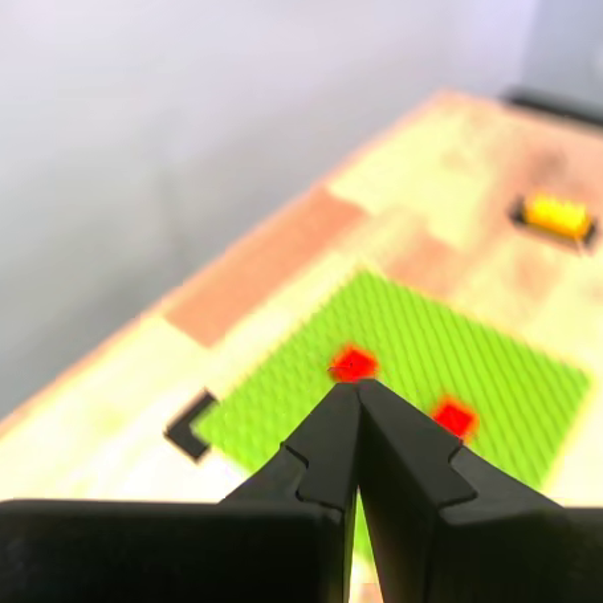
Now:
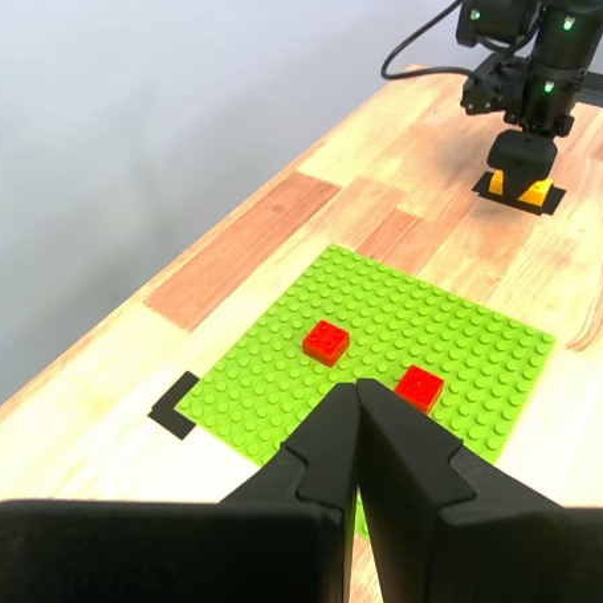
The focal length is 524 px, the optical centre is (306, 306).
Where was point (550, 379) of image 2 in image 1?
[593, 419]
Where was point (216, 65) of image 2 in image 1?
[246, 88]
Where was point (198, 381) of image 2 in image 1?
[217, 401]
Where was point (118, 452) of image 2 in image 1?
[129, 471]
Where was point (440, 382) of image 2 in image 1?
[474, 413]
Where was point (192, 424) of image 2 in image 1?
[210, 446]
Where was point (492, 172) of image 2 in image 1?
[528, 206]
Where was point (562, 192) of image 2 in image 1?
[602, 229]
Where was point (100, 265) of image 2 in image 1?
[116, 279]
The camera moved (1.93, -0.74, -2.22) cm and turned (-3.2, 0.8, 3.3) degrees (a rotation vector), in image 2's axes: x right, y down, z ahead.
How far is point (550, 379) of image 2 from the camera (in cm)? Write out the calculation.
Same point in image 1: (593, 419)
Lens distortion: small
Corrected for the turn = (593, 419) rotated by (3.2, -0.8, -3.3) degrees = (586, 372)
Parallax in x = 586 - 550 = 36 px
Pixels from centre = 586 - 306 = 280 px
Depth = (focal length * move right - pixels from centre * move ahead) / parallax = (524 * 1.93 - 280 * (-2.22)) / 36 = (1011.32 - (-621.6)) / 36 = 1632.92 / 36 = 45.4 cm
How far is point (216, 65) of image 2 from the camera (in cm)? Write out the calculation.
Same point in image 1: (246, 88)
Lens distortion: small
Corrected for the turn = (246, 88) rotated by (3.2, -0.8, -3.3) degrees = (223, 57)
Parallax in y = 57 - 65 = -8 px, too small to triangulate
Depth by eye: about 121.7 cm
